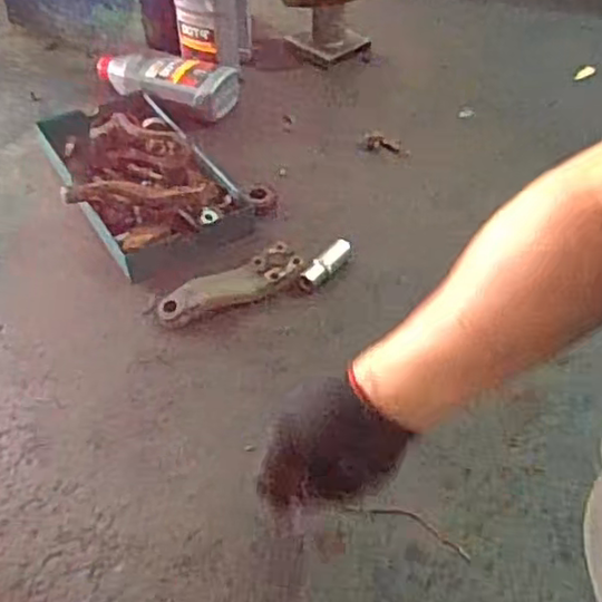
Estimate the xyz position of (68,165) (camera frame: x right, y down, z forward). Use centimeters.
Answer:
(-35.4, -20.8, 108.8)

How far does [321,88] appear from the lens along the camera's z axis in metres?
1.25

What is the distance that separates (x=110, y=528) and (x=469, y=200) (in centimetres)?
63.3

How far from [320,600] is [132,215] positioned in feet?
1.78

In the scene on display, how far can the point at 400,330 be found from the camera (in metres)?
0.52

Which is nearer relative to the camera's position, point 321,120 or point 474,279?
point 474,279

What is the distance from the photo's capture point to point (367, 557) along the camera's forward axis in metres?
0.66

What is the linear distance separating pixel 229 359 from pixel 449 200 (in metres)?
0.41

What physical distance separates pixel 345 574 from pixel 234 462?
154 mm

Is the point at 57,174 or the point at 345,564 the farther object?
the point at 57,174

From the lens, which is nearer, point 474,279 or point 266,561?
point 474,279

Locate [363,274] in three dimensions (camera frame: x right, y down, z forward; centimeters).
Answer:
(7.5, -3.4, 88.8)

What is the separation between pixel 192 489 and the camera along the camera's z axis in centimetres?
71.7

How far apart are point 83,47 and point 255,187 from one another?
0.61m

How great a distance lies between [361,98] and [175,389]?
650 mm

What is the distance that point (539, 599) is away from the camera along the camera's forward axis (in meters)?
0.64

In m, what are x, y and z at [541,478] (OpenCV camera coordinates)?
(0.225, 0.165, 0.711)

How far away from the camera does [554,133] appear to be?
110.0 cm

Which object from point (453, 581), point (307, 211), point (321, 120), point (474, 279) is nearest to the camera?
point (474, 279)

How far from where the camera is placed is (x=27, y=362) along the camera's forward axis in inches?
32.53

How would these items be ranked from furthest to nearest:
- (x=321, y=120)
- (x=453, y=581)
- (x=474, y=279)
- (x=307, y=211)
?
1. (x=321, y=120)
2. (x=307, y=211)
3. (x=453, y=581)
4. (x=474, y=279)

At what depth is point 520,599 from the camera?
0.64 meters

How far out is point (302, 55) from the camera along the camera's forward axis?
1309 mm
